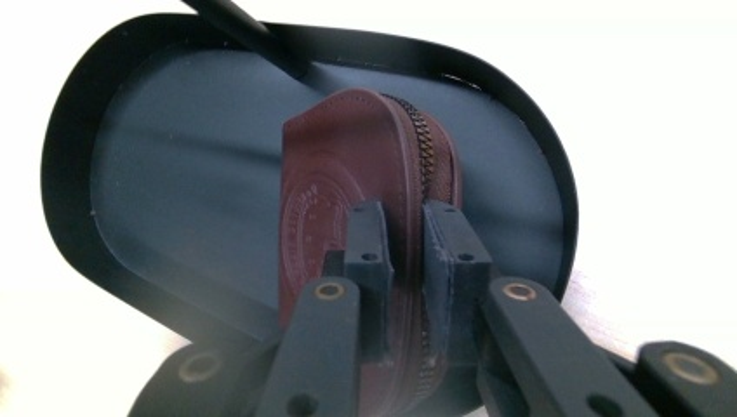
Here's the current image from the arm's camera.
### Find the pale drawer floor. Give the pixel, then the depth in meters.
I can't tell, because I don't see any pale drawer floor.

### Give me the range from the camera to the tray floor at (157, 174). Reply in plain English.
The depth is 0.232 metres.

